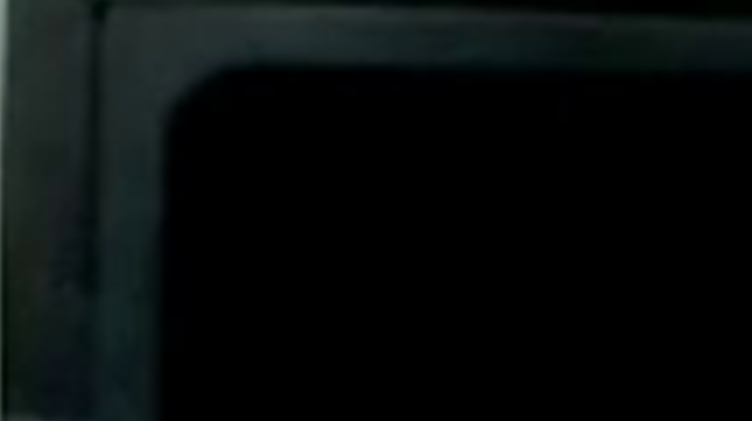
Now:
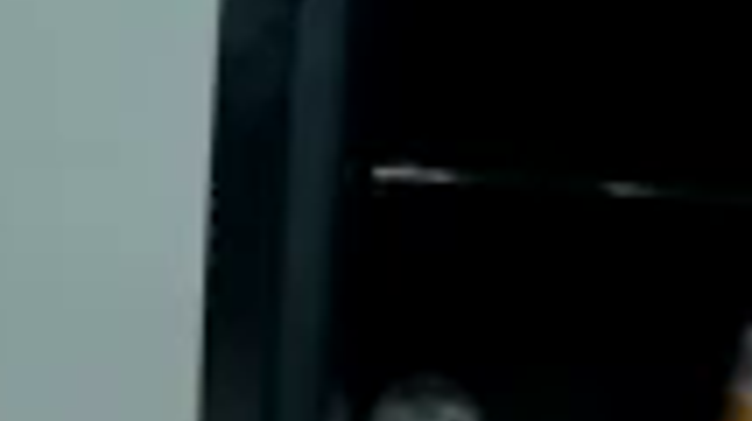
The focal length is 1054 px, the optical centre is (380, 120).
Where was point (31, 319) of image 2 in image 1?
out of view
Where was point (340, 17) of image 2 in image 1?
out of view
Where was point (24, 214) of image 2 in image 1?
out of view
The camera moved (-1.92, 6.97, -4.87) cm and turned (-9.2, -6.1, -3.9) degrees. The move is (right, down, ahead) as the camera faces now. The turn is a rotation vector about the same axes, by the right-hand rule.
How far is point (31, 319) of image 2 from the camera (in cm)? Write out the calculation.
Match in image 1: out of view, so can't triangulate
Depth: about 87.5 cm
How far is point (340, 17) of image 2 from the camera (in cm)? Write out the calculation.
Match in image 1: out of view, so can't triangulate
Depth: about 27.5 cm
